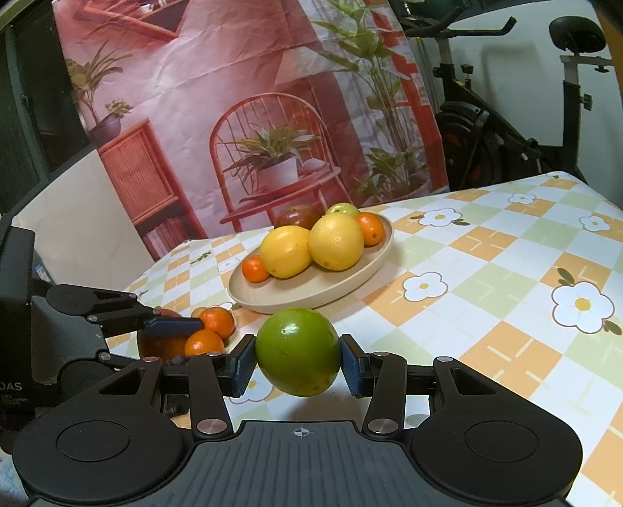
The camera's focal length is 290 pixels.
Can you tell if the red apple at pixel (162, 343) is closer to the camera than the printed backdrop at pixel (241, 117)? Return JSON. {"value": true}
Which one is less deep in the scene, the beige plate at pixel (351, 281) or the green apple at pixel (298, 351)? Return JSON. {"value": "green apple"}
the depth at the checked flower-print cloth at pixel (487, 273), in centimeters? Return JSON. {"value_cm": 21.1}
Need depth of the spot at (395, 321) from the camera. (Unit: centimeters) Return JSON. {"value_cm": 21.5}
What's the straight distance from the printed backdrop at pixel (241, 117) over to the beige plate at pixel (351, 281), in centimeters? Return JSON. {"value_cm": 83.2}
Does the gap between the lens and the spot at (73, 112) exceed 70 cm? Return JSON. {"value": true}
